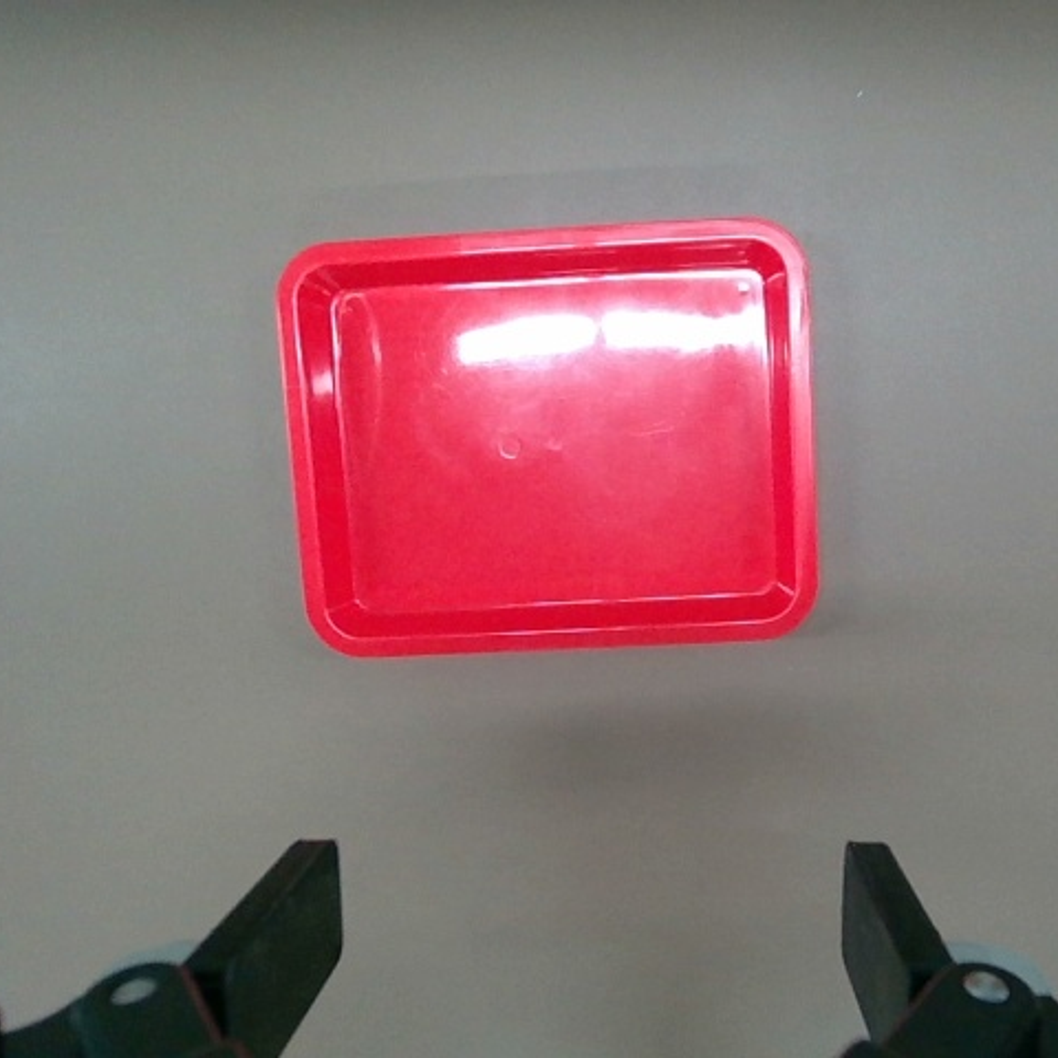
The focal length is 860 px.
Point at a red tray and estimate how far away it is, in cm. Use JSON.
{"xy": [549, 428], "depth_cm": 56.6}
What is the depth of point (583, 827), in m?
0.599
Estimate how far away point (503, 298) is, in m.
0.557
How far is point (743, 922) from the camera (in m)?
0.605
